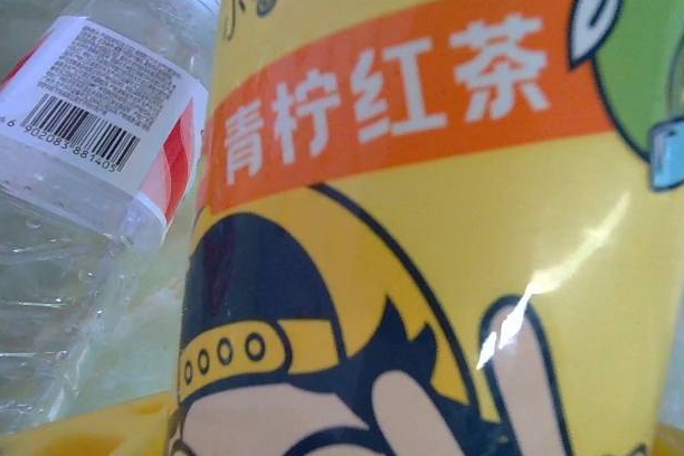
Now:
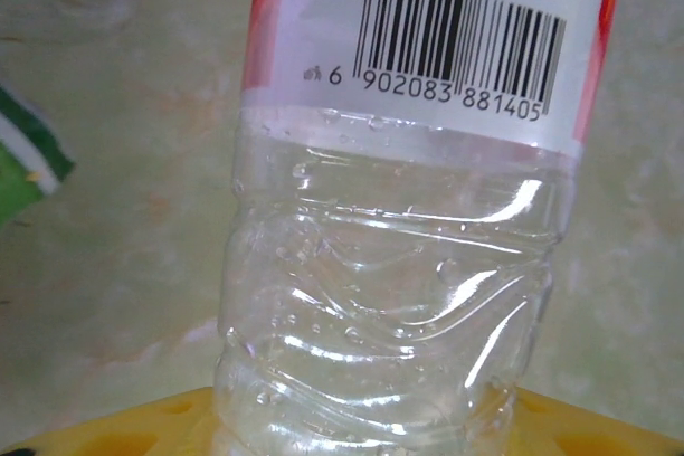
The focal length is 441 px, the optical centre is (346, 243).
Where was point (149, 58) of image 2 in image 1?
hidden
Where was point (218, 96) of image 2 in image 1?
hidden
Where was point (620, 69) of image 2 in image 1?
hidden
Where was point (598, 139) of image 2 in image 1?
hidden
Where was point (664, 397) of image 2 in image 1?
hidden
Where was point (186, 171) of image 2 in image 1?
hidden
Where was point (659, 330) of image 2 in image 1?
hidden
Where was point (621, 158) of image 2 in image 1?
hidden
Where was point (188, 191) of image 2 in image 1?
hidden
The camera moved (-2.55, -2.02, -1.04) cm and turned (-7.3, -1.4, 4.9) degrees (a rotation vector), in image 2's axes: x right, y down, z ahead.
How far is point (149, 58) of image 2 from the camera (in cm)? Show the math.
In image 1: hidden, so can't triangulate
Depth ≈ 20.1 cm
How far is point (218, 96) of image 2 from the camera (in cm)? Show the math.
In image 1: hidden, so can't triangulate
Depth ≈ 21.0 cm
